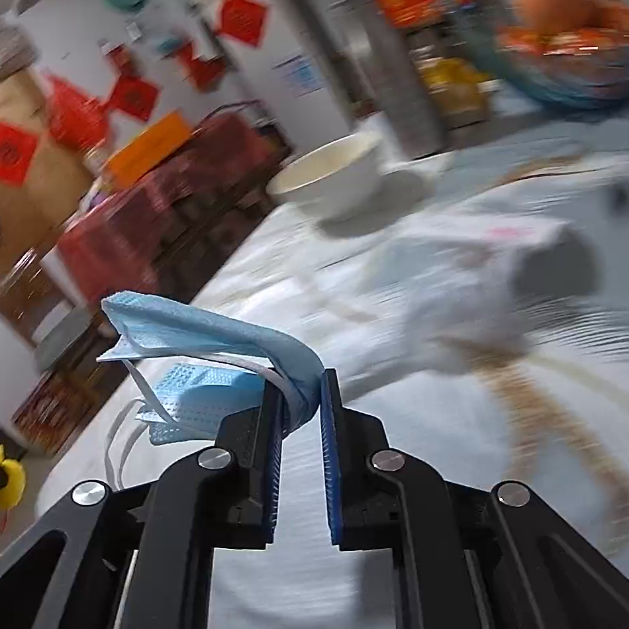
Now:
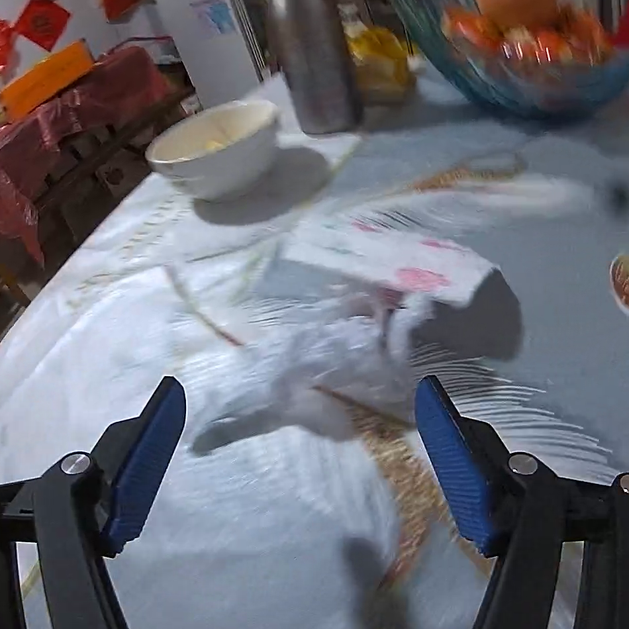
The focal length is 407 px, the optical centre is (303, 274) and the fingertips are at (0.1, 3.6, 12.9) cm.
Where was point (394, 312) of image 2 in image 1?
[486, 260]
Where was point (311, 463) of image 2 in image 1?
[435, 396]
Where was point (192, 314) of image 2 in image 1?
[323, 307]
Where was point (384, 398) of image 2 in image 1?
[490, 335]
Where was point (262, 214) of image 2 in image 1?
[377, 224]
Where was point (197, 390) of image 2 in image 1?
[333, 359]
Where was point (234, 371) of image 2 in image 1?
[364, 339]
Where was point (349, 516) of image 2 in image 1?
[473, 432]
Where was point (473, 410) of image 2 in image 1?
[567, 335]
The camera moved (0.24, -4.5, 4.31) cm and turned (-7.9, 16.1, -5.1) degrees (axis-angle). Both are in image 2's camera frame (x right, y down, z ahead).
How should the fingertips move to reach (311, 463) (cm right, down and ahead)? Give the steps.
Match in image 1: (435, 396)
Lens distortion: noticeable, but triangulation still works here
Corrected for the turn = (435, 396) rotated by (7.9, -16.1, 5.1) degrees = (306, 338)
Parallax in y = 338 - 463 = -125 px
Pixels from centre = 338 - 274 = 64 px
Depth = (focal length × move down - pixels from centre × move ahead) / parallax = (407 × (-4.5) - 64 × 4.31) / (-125) = (-1831.5 - 275.84) / (-125) = -2107.34 / (-125) = 16.9 cm
Right of the camera ≈ 0.4 cm
Down from the camera ≈ 8.5 cm
Offset = (right, down, depth) - fingertips = (0.4, 8.5, 16.9) - (0.1, 3.6, 12.9) = (0.3, 4.9, 4.0) cm
Would closing now pinch that exact spot? no
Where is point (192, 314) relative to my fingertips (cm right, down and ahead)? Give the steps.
Match in image 1: (323, 307)
Lens distortion: small
Corrected for the turn = (323, 307) rotated by (7.9, -16.1, 5.1) degrees = (206, 247)
Parallax in y = 247 - 314 = -67 px
Pixels from centre = 247 - 274 = -27 px
Depth = (focal length × move down - pixels from centre × move ahead) / parallax = (407 × (-4.5) - (-27) × 4.31) / (-67) = (-1831.5 - (-116.37)) / (-67) = -1715.13 / (-67) = 25.6 cm
Right of the camera ≈ -7.2 cm
Down from the camera ≈ 2.6 cm
Offset = (right, down, depth) - fingertips = (-7.2, 2.6, 25.6) - (0.1, 3.6, 12.9) = (-7.3, -1.0, 12.7) cm
Would closing now pinch that exact spot? no
